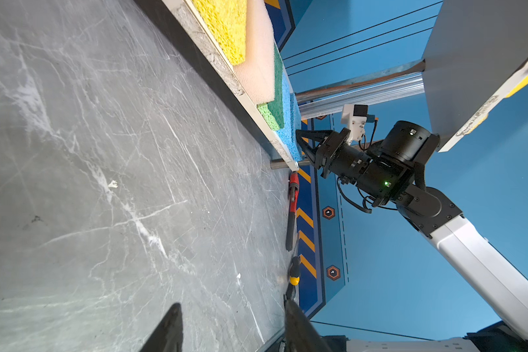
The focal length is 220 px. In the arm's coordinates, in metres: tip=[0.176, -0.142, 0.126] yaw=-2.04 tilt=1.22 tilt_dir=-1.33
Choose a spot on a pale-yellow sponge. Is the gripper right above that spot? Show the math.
Pale-yellow sponge: pixel (221, 9)
Spot straight below the gripper: (78, 287)
Gap right in the image ≈ 0.043 m
Gap up in the image ≈ 0.207 m
Image right, in the arm's axes = (cos(yaw), sin(yaw)) = (cos(-2.04), sin(-2.04)) = (-0.452, -0.892)
Image up, in the arm's axes = (-sin(yaw), cos(yaw)) = (0.892, -0.452)
Move = gap right × image right + gap up × image up = 0.043 × (-0.452, -0.892) + 0.207 × (0.892, -0.452) = (0.165, -0.132) m
Target = tip + move = (0.176, -0.142) + (0.165, -0.132) = (0.341, -0.274) m
Length of the move = √(0.165² + (-0.132)²) = 0.211 m
Lined up (within 0.02 m)? 0.211 ≥ 0.02, so no
